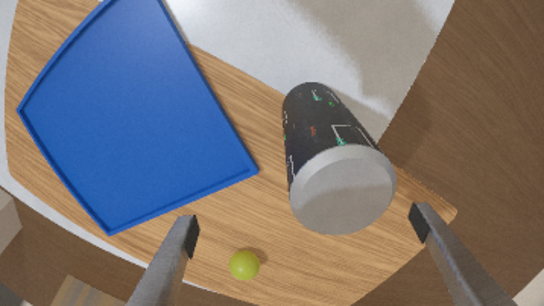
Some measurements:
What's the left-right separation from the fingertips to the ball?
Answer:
left: 5.0 cm
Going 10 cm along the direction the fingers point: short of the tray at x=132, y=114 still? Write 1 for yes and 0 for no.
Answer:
1
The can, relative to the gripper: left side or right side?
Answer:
right
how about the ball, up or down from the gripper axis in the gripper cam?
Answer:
down
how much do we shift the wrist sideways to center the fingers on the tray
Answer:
left: 15.4 cm
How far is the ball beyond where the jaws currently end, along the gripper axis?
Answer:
~11.8 cm
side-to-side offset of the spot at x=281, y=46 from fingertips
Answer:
left: 0.5 cm
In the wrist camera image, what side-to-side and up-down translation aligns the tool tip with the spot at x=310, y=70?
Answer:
right: 2.0 cm, up: 2.1 cm
